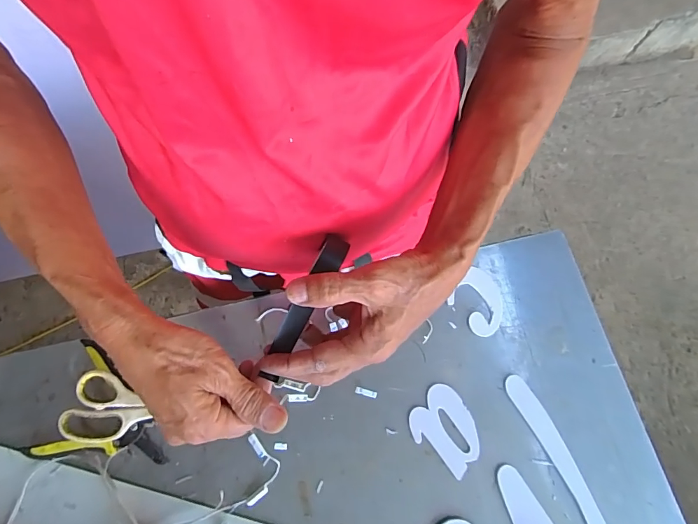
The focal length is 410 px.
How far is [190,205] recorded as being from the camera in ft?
1.012

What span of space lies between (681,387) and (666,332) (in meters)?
0.164

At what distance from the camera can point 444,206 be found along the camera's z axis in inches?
13.33

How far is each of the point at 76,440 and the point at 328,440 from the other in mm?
281

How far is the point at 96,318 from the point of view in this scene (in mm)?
259

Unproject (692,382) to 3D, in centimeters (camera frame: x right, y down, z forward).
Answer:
(100.9, 35.6, 127.5)

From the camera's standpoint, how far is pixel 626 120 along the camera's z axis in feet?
5.123

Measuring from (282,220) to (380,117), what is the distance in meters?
0.102

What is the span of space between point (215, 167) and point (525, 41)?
0.248 m

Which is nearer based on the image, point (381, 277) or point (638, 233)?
point (381, 277)

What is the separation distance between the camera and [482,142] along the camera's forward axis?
1.085ft

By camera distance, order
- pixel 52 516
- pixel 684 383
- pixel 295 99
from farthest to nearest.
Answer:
pixel 684 383
pixel 52 516
pixel 295 99

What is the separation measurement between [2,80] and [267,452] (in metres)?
0.423

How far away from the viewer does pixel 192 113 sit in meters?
0.236

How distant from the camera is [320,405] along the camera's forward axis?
0.485m

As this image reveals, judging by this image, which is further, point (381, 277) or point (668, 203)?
point (668, 203)

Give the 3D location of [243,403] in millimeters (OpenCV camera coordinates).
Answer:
(-75, 100, 285)

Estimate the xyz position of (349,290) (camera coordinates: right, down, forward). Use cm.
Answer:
(0.0, 2.0, 28.4)

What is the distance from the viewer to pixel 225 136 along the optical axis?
25.5cm

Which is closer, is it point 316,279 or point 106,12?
point 106,12

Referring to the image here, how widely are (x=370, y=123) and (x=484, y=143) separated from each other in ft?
0.332

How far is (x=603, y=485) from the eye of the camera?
1.578 feet

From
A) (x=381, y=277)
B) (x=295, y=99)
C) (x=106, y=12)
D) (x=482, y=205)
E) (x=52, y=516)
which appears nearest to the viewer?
(x=106, y=12)
